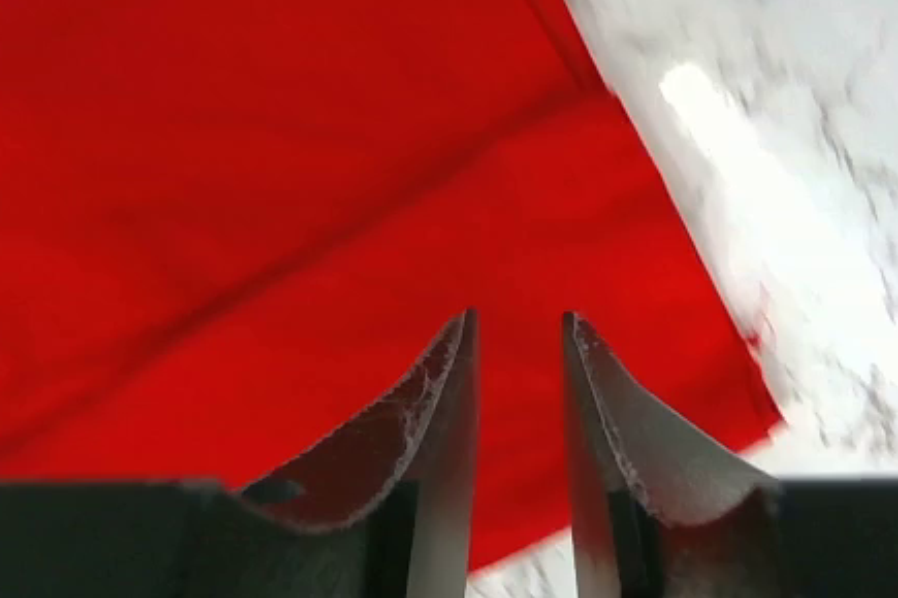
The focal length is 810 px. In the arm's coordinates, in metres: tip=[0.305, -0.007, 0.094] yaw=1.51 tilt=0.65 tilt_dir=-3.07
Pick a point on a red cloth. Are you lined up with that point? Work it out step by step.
Red cloth: pixel (285, 118)
Spot straight below the gripper: (547, 230)
Offset right in the picture ~ -0.074 m
Offset up in the picture ~ 0.032 m
Picture right, in the arm's axes = (cos(yaw), sin(yaw)) = (cos(1.51), sin(1.51)) = (0.061, 0.998)
Picture up, in the arm's axes = (-sin(yaw), cos(yaw)) = (-0.998, 0.061)
Move = offset right * picture right + offset up * picture up = -0.074 * (0.061, 0.998) + 0.032 * (-0.998, 0.061) = (-0.036, -0.072) m
Target = tip + move = (0.305, -0.007) + (-0.036, -0.072) = (0.269, -0.079) m
Length of the move = sqrt((-0.036)**2 + (-0.072)**2) = 0.080 m
Lined up (within 0.02 m)? 0.080 >= 0.02, so no
